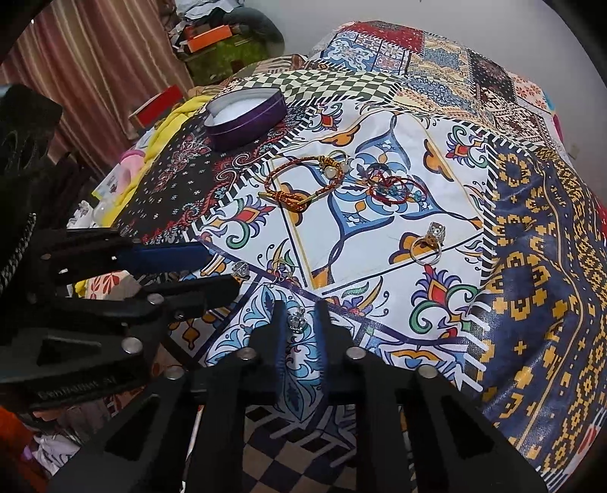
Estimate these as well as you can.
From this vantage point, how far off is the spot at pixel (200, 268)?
Roughly 5.8 in from the viewpoint.
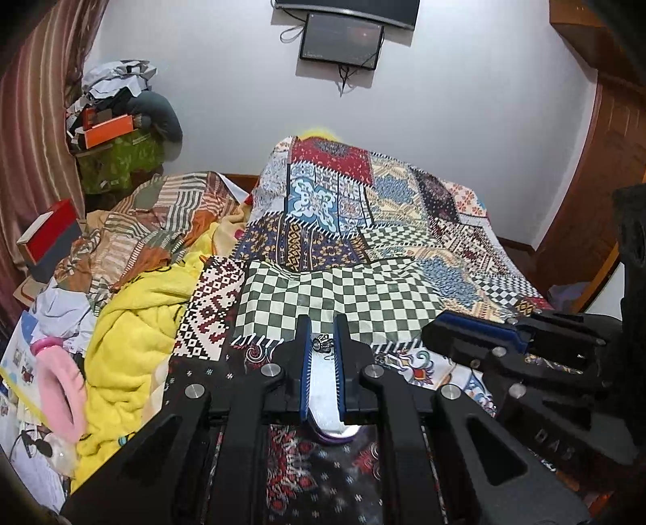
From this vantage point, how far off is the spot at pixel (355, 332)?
Roughly 10.6 in from the viewpoint.
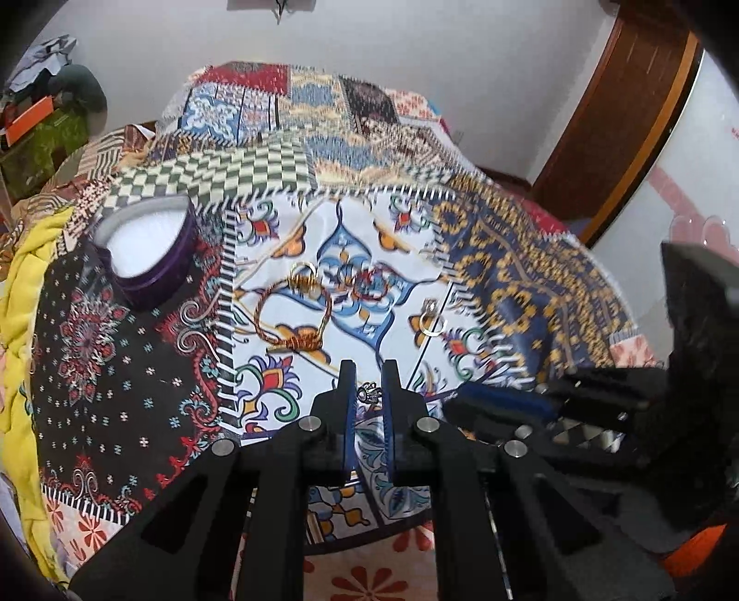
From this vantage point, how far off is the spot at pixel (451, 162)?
Roughly 22.8 in from the viewpoint.
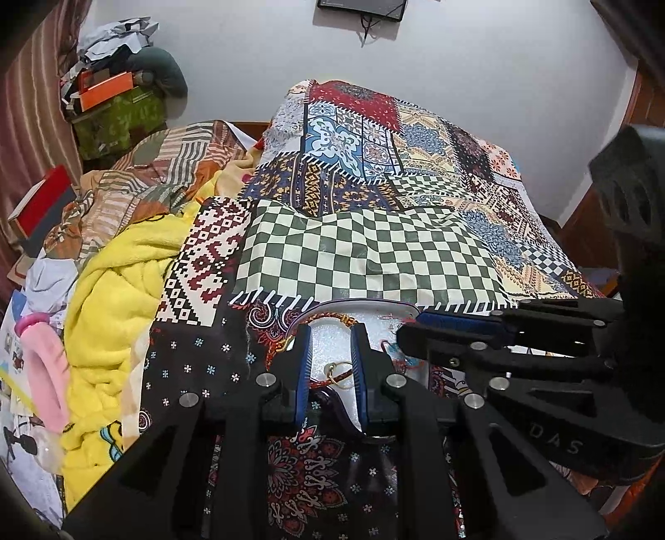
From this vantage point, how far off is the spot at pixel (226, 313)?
Roughly 6.9 in from the viewpoint.
